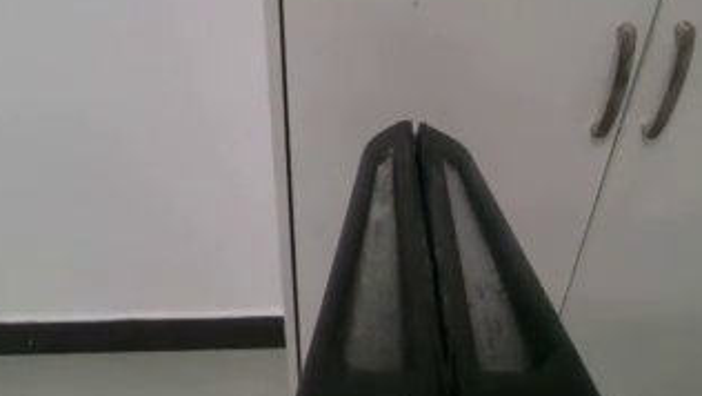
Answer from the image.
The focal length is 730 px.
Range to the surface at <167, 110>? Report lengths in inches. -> 30.8
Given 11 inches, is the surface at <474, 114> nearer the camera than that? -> No
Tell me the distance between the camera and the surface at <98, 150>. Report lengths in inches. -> 32.1
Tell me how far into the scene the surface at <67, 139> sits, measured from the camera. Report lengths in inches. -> 31.5
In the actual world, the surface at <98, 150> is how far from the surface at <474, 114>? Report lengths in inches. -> 19.4
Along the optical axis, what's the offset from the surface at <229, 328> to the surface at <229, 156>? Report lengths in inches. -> -7.6
